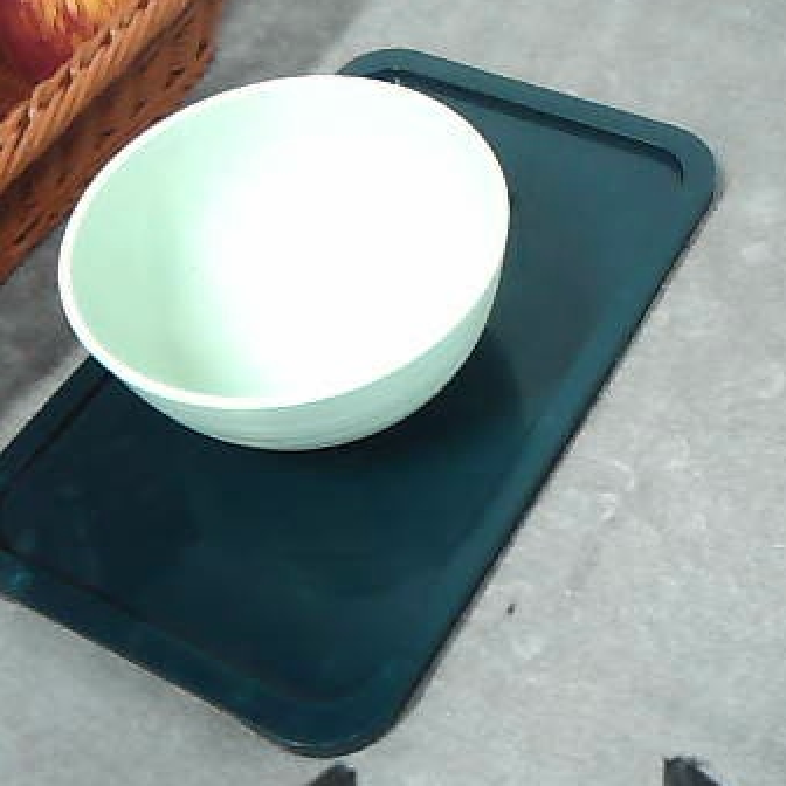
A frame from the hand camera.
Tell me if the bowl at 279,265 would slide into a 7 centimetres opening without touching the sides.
No.
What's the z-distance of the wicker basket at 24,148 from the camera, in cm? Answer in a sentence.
The camera sees the wicker basket at 24,148 at a depth of 34.3 centimetres.
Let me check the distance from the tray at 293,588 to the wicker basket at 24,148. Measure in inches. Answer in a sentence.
A straight line from the tray at 293,588 to the wicker basket at 24,148 would be 6.7 inches long.
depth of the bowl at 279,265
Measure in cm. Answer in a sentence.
Relative to the camera, the bowl at 279,265 sits at a depth of 36.3 centimetres.
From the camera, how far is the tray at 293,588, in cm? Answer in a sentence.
Measured from the camera, the tray at 293,588 is 32.0 centimetres away.
